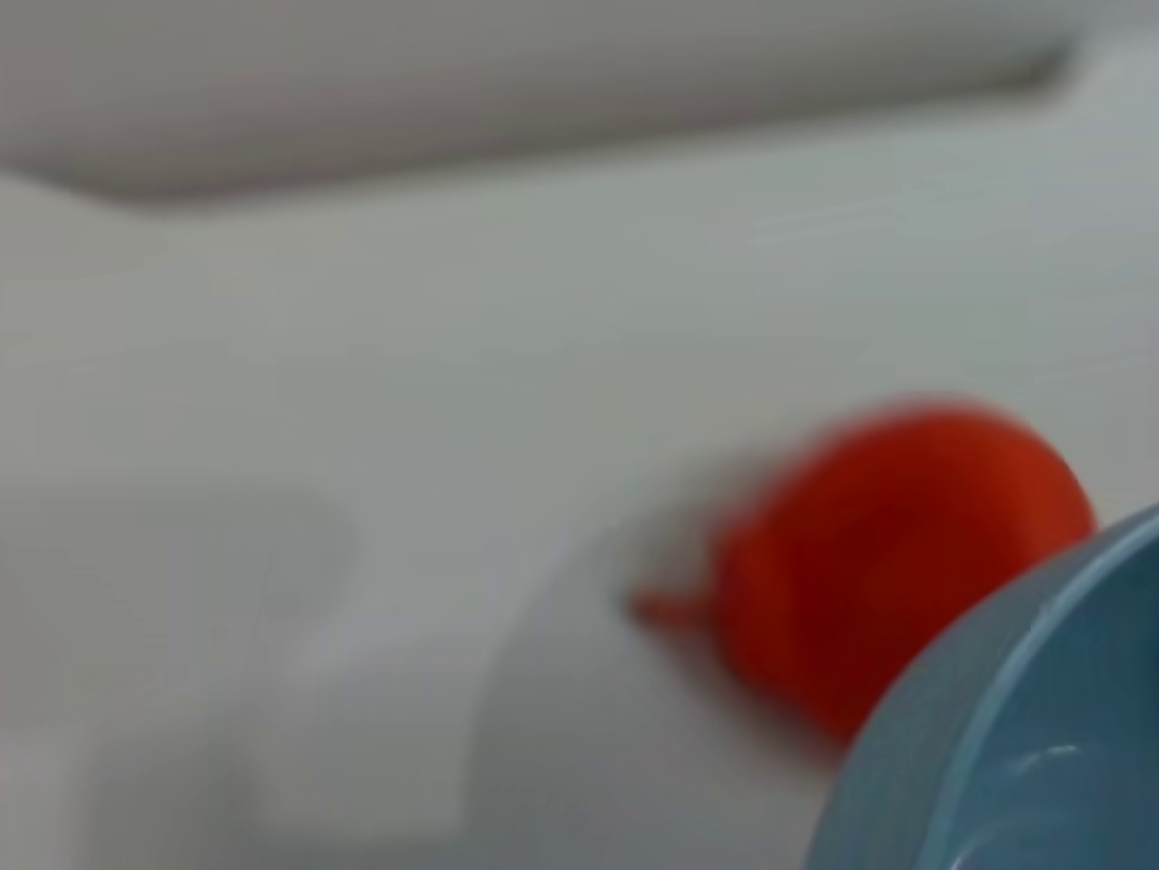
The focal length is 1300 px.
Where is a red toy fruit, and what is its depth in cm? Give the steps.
Pixel: (922, 506)
Endpoints: (739, 671), (1027, 427)
Size in the image = sqrt((1027 - 739)^2 + (671 - 427)^2) = 377 px
Physical size: about 8.3 cm
Distance = focal length * physical size / size in the image = 1300 * 8.3 / 377 = 28.6 cm
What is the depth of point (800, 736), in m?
0.30
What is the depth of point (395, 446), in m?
0.32
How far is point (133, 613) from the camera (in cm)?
27.7
